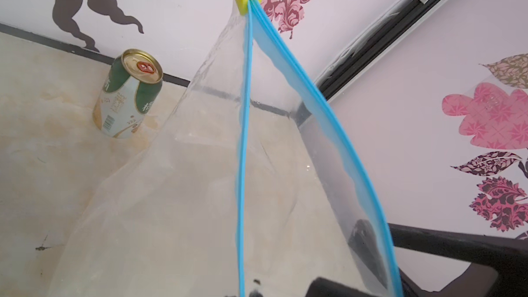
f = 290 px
Operator: Need the can's length.
Robot: 4.7 inches
Operator: In this picture, how far from the camera is the can?
Robot: 14.2 inches
